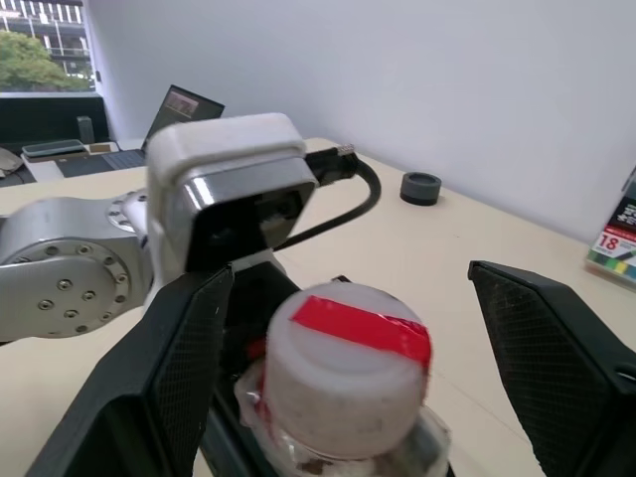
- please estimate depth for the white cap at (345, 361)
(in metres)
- 0.086 metres
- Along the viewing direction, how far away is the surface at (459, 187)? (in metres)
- 0.704 metres
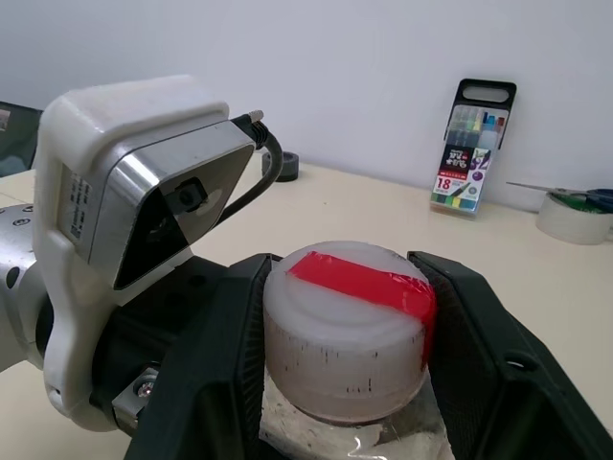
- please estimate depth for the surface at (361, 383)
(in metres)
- 0.074 metres
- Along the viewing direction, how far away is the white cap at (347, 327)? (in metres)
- 0.073 metres
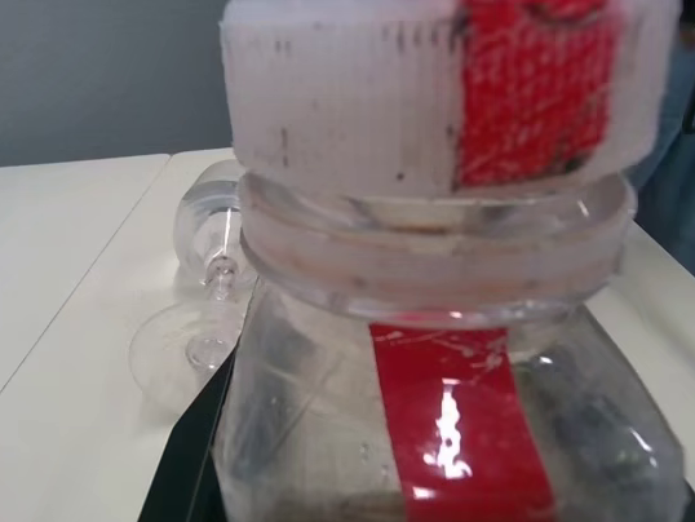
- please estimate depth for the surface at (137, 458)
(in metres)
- 0.224 metres
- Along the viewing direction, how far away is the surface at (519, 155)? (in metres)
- 0.108 metres
